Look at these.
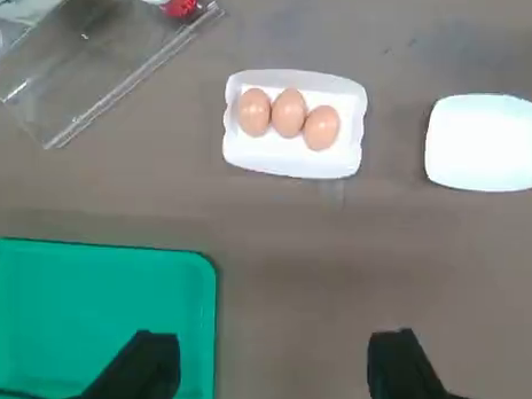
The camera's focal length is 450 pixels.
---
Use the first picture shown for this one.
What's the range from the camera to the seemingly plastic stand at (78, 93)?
58.6 cm.
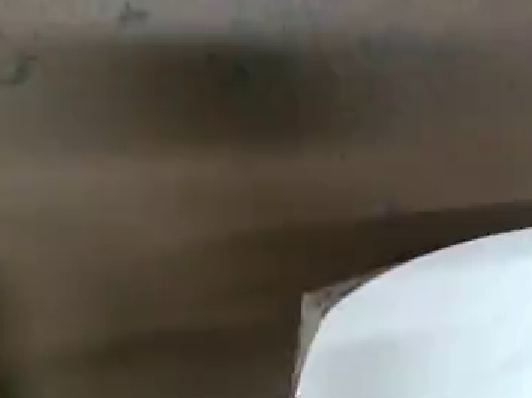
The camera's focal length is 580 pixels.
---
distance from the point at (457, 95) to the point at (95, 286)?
13.0 cm.
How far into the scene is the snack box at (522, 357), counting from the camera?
20.2 cm.
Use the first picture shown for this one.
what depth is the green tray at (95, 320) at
64.9 cm.
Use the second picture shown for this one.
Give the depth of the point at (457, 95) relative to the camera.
18.2 cm.
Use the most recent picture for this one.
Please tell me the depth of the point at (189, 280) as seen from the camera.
19.1 cm.
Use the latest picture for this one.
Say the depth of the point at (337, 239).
19.2 cm.
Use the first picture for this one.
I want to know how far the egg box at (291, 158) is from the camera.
55.9 cm.
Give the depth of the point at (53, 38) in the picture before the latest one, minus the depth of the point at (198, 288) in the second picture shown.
38.2 cm.
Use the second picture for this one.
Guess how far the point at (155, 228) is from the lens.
18.5 cm.
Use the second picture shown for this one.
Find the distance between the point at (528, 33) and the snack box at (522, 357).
11.4 cm.
